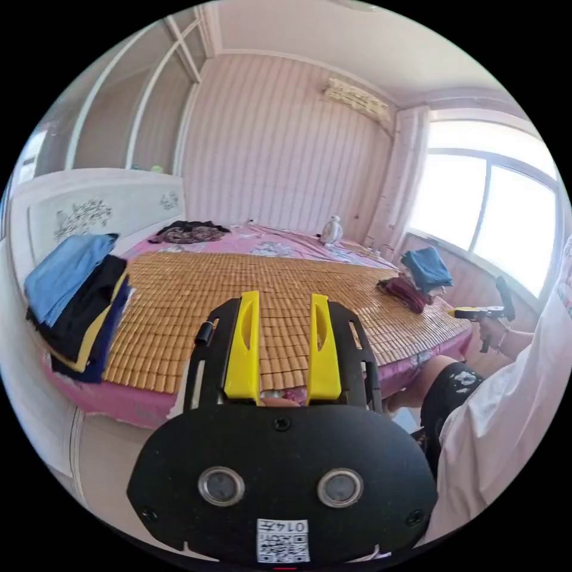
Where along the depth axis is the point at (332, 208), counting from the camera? 8.3 feet
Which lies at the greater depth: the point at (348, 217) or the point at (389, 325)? the point at (348, 217)
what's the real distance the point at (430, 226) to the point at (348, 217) 4.5 feet
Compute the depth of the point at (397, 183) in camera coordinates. 6.4 feet
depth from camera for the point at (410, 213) 6.2 feet
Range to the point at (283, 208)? 7.9 feet
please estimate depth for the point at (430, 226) 5.8 feet
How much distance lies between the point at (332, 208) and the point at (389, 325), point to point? 7.8 feet
